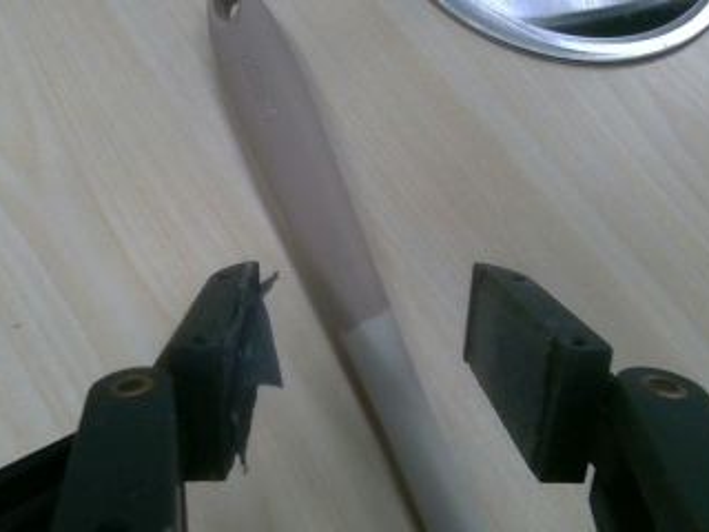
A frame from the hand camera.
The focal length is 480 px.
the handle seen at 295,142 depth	0.15 m.
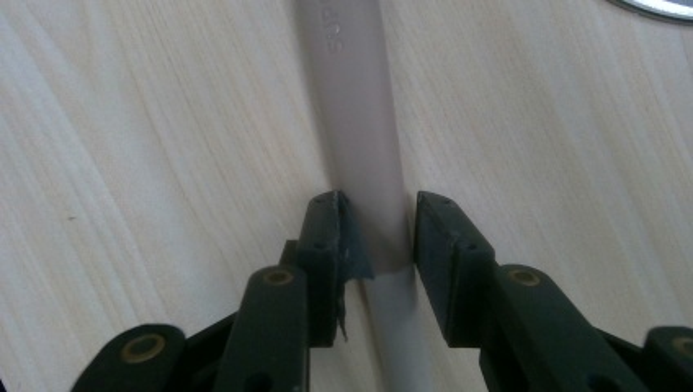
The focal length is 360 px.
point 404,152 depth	0.12 m.
